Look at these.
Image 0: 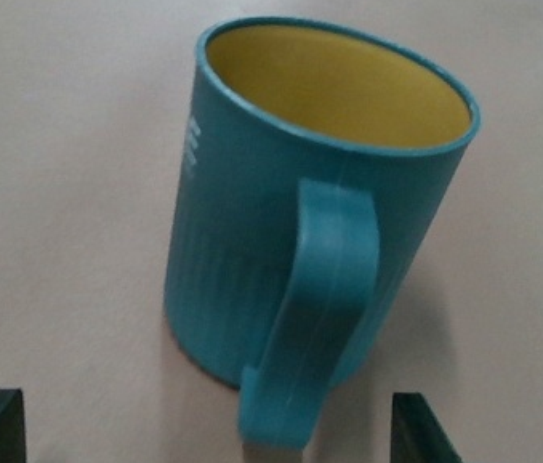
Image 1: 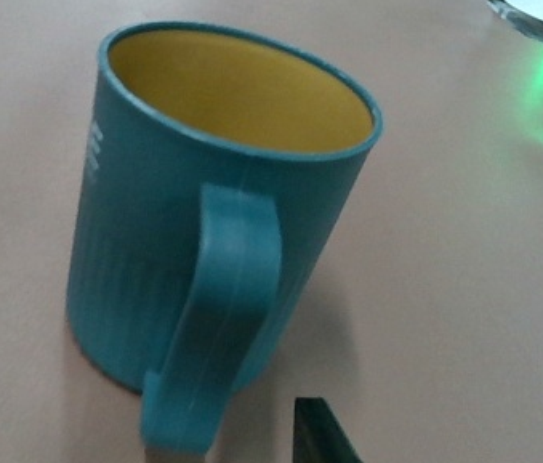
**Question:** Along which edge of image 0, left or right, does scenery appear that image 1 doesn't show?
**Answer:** left

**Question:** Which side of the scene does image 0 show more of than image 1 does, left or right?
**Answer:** left

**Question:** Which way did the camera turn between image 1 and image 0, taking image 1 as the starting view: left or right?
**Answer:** left

